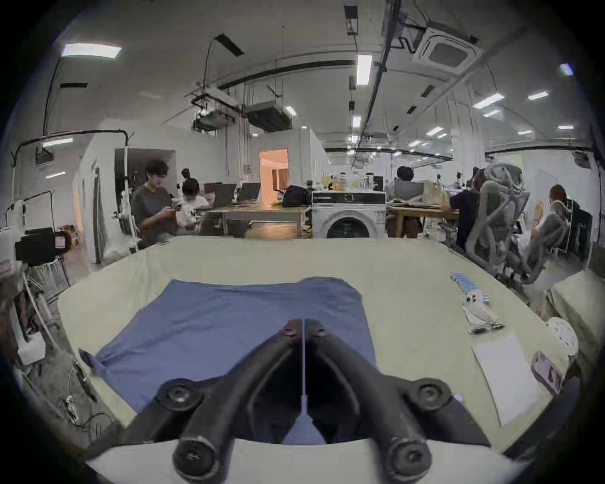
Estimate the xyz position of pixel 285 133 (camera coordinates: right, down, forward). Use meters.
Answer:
(-0.565, -3.654, 5.293)

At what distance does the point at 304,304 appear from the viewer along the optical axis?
45.6 cm

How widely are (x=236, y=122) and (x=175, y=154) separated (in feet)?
7.759

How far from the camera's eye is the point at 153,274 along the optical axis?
23.28 inches

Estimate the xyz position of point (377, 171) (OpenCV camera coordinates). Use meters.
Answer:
(2.989, -2.851, 6.438)

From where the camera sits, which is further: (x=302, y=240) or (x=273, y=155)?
(x=273, y=155)

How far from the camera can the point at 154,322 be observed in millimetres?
341

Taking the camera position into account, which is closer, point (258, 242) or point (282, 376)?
point (282, 376)

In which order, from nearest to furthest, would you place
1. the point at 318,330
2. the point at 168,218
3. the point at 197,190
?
the point at 318,330 < the point at 168,218 < the point at 197,190

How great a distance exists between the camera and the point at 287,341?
0.265 feet

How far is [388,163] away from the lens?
6275mm

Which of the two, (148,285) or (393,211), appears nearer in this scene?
(148,285)

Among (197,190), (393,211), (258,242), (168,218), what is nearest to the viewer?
(258,242)

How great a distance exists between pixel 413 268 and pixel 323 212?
0.865 meters

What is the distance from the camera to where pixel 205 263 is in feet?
2.418

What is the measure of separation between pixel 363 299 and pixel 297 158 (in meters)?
5.860

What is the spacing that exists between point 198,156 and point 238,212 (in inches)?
186.34

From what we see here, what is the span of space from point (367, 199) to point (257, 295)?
1.100 metres

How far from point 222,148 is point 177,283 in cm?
625.3

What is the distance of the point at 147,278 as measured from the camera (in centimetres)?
55.2

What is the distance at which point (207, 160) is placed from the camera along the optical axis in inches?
187.05

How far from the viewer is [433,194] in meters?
1.142

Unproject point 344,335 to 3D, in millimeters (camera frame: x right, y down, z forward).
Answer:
(86, 192, 330)
